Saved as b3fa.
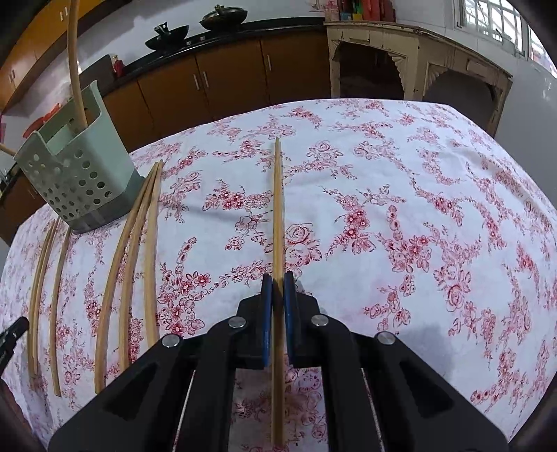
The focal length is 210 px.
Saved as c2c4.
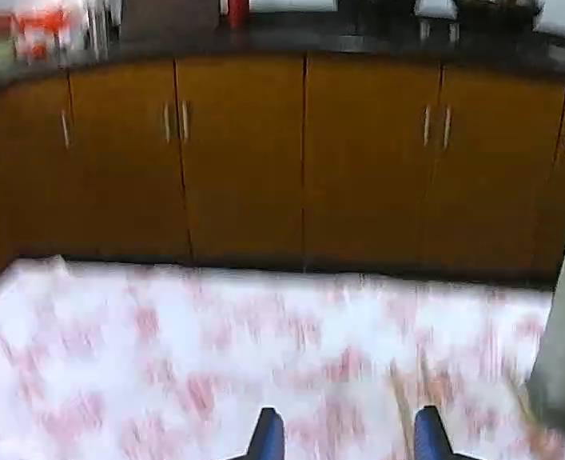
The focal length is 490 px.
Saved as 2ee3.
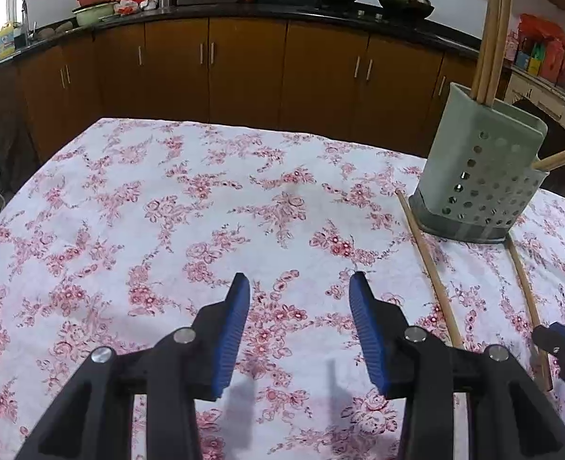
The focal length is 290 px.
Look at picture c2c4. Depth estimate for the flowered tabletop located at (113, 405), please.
Approximately 31.1 centimetres.
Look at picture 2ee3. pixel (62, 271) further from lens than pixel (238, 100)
no
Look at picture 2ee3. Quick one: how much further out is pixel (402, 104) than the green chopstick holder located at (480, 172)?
Pixel (402, 104) sits 104.6 centimetres further back.
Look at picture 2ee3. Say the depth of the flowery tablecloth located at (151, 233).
I'd say 24.4 centimetres.
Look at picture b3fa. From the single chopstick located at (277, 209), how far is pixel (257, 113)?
I get 20.6 centimetres.
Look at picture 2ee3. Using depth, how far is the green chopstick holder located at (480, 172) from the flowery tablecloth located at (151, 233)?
That's roughly 30.4 centimetres.
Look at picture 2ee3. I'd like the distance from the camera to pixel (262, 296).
Pixel (262, 296) sits about 21.2 centimetres away.
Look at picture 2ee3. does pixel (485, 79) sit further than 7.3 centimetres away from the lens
yes
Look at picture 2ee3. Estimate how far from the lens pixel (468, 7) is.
Approximately 115.8 centimetres.
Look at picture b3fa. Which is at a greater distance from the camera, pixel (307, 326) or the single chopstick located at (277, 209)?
The single chopstick located at (277, 209), I'd say.
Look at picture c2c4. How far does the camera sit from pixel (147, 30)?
It's roughly 181.4 centimetres from the lens.
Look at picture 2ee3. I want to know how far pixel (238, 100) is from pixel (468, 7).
About 163.1 centimetres.
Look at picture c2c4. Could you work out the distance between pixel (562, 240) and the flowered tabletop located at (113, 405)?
approx 152.6 centimetres
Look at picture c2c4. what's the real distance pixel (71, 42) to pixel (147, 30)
Close to 36.6 centimetres.
